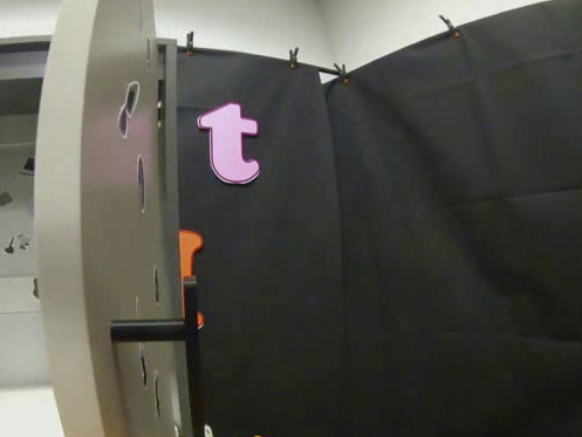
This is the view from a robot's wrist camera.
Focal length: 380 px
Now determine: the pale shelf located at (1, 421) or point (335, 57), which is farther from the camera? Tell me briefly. Farther: point (335, 57)
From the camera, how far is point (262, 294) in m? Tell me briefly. About 1.11 meters from the camera.
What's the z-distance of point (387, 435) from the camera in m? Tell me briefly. It's about 1.04 meters away.
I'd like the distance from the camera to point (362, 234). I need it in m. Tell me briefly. I'd say 1.26 meters.
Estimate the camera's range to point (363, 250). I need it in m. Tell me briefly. I'd say 1.25 meters.
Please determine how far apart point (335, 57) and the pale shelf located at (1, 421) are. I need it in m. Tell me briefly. Somewhere around 1.80 meters.
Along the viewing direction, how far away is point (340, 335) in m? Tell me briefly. Looks like 1.23 meters.
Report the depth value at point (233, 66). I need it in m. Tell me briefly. The camera is 1.21 meters from point (233, 66).
